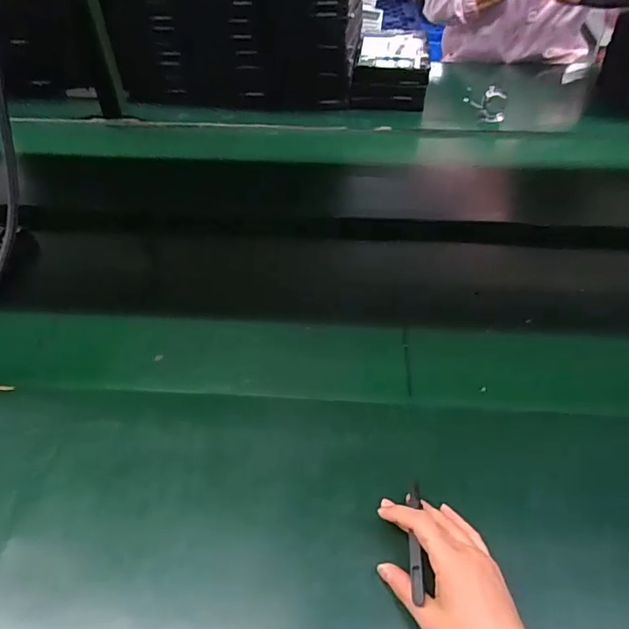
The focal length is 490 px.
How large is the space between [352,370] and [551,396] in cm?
25.0

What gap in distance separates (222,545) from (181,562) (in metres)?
0.037

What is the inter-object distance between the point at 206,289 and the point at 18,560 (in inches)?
22.97

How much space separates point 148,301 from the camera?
34.97 inches

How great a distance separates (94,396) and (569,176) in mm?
1316

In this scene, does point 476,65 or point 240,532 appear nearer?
point 240,532

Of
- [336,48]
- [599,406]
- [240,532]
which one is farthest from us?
[336,48]

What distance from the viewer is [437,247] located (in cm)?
104.3

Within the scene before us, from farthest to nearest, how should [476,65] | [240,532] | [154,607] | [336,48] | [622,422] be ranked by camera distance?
[476,65] > [336,48] > [622,422] > [240,532] > [154,607]

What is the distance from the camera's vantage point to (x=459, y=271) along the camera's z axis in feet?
3.519

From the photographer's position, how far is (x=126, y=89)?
96.6cm

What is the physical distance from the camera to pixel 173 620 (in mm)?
398

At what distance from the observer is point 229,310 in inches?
37.33

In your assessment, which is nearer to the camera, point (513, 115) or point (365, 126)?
point (365, 126)

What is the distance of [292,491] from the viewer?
1.547 ft

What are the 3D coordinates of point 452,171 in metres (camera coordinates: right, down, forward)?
(0.361, -0.372, 1.279)

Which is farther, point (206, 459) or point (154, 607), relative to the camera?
point (206, 459)

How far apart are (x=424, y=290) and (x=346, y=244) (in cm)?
19.3

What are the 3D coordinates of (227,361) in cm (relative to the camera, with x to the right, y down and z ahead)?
(-10.3, 5.6, 58.1)

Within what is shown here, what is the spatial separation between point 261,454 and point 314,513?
78mm

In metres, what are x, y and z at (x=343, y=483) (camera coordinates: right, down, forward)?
(0.028, 0.163, 0.473)

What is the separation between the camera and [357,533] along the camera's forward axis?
0.444 metres

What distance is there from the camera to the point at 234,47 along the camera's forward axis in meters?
0.957
